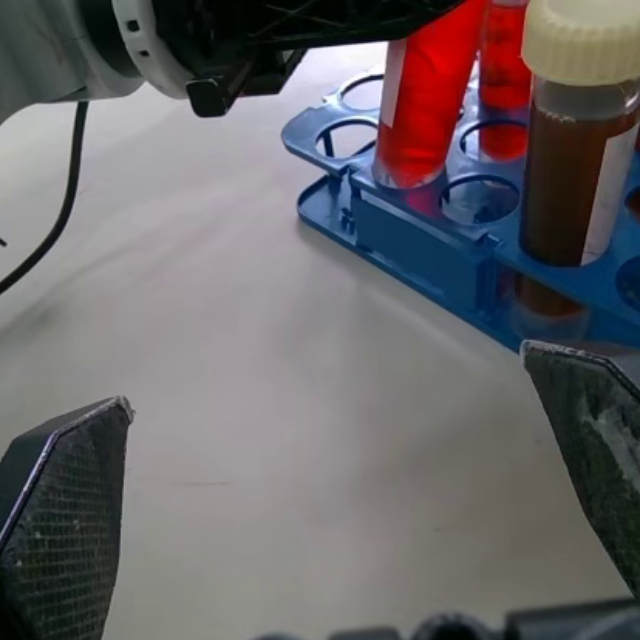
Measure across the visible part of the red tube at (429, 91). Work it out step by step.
Actual size ≈ 2.9 cm
Opposite edges: (385, 80), (462, 99)
Size in pixels = √((462 - 385)² + (99 - 80)²) = 79 px
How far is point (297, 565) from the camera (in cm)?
20.0
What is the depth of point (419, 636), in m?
0.052
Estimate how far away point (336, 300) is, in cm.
27.2
